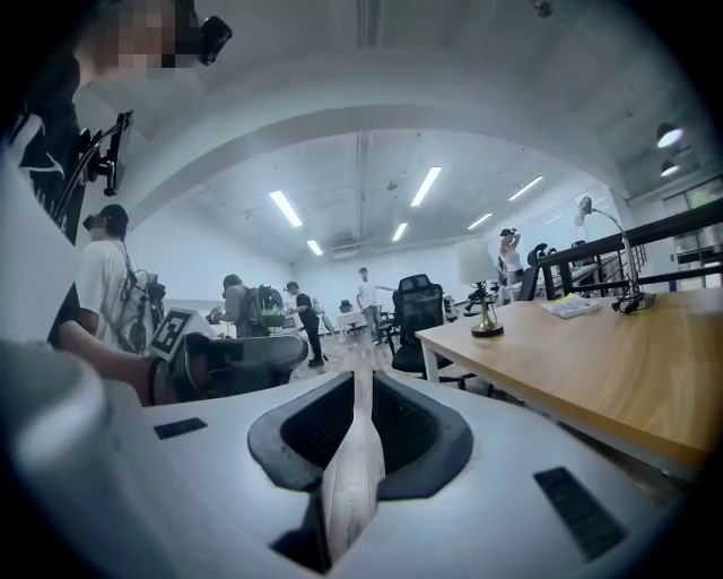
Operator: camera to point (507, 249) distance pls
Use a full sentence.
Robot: Point (507, 249) has a depth from the camera of 2.14 metres.
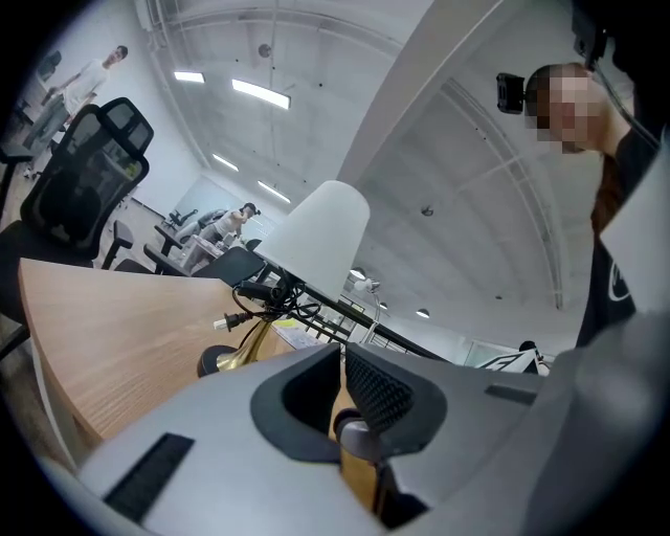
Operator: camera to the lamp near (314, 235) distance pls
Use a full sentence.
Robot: The lamp near (314, 235) has a depth from the camera of 0.21 metres.
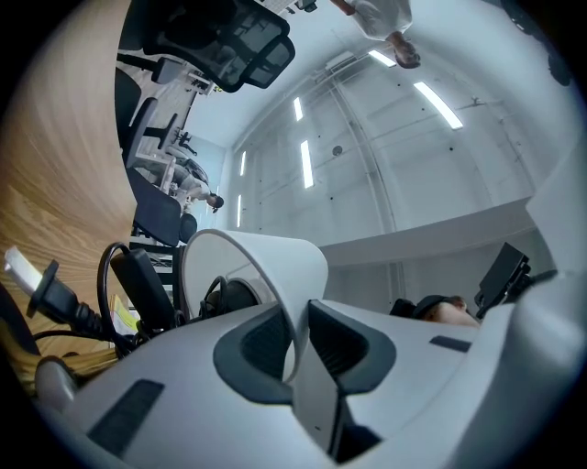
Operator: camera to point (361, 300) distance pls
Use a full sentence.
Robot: Point (361, 300) has a depth from the camera of 2.27 metres.
